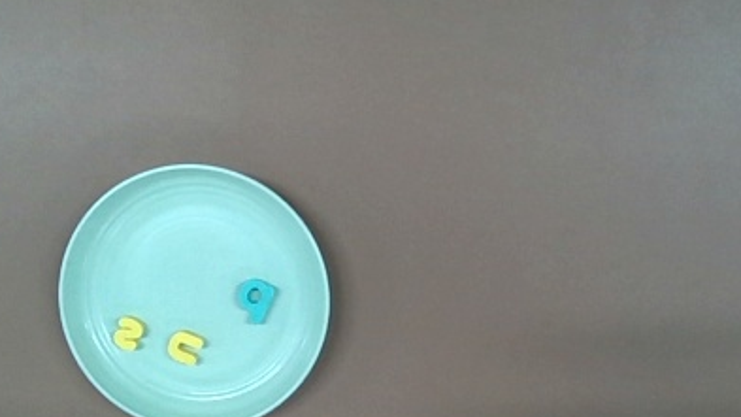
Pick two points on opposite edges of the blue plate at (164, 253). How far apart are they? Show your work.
True size ≈ 19.9 cm
Edges: (59, 298), (329, 298)
Size in the image = 329 − 59 = 270 px
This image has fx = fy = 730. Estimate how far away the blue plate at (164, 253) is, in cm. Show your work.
Depth = focal length × true size / size in the image = 730 × 19.9 / 270 = 53.8 cm
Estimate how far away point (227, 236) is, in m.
0.543
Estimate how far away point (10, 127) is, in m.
0.543
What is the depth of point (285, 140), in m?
0.539
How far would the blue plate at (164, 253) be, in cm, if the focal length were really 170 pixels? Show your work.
Depth = focal length × true size / size in the image = 170 × 19.9 / 270 = 12.5 cm
